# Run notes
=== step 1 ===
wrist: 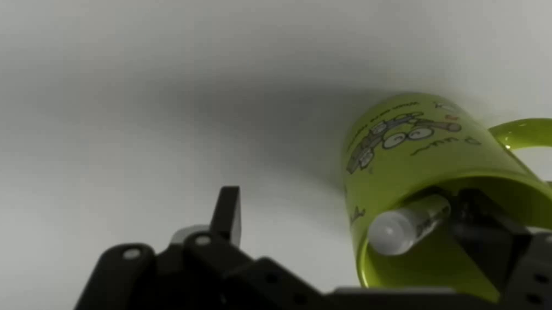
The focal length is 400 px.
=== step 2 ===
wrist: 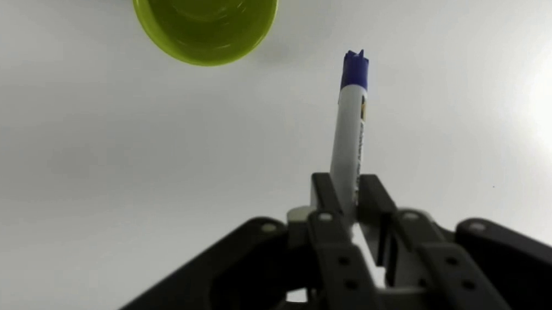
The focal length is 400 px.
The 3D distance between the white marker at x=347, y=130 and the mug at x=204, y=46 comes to 14cm.
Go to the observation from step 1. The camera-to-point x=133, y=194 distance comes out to 27cm.
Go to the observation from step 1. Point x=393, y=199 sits 15cm from the camera.
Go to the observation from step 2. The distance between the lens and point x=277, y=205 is 45cm.
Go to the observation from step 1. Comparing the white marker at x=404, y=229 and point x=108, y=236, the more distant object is point x=108, y=236.
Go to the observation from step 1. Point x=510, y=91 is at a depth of 22cm.
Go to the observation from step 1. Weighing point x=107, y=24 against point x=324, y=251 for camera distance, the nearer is point x=107, y=24.
